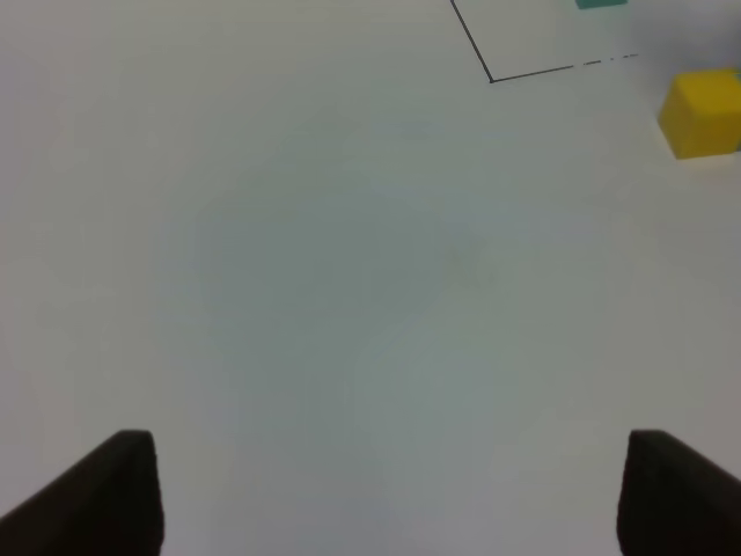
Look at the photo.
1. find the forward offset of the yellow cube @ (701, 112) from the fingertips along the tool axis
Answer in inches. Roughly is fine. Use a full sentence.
In the pointing direction, the distance still to close between the jaws and the yellow cube @ (701, 112) is 15 in.
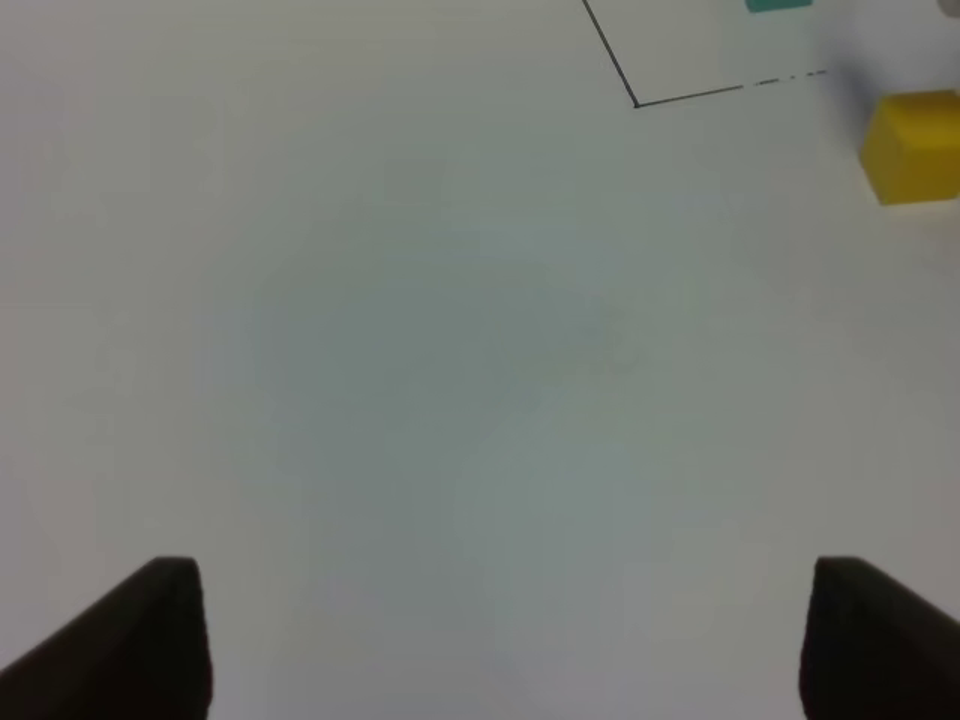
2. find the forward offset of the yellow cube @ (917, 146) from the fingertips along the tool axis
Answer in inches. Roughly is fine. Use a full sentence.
In the pointing direction, the distance still to close between the jaws and the yellow cube @ (917, 146) is 14 in.
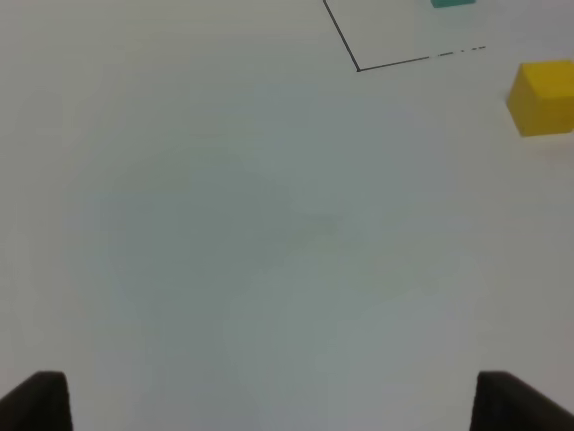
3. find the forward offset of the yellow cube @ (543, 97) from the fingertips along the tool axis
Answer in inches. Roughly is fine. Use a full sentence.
In the pointing direction, the distance still to close between the jaws and the yellow cube @ (543, 97) is 14 in.
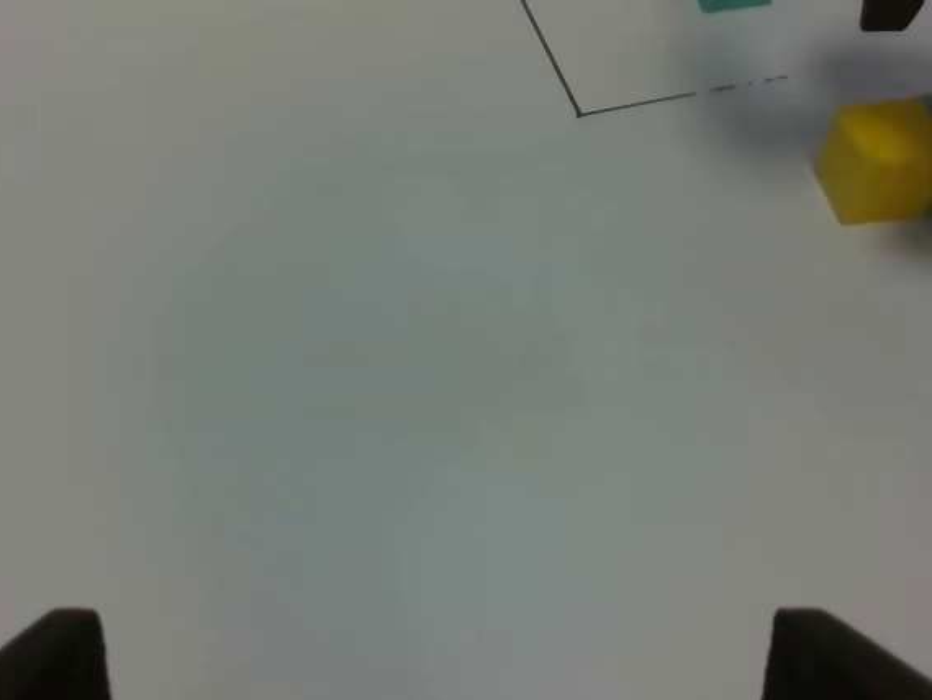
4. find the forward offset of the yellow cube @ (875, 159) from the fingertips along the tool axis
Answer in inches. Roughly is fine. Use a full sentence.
In the pointing direction, the distance still to close between the jaws and the yellow cube @ (875, 159) is 15 in.
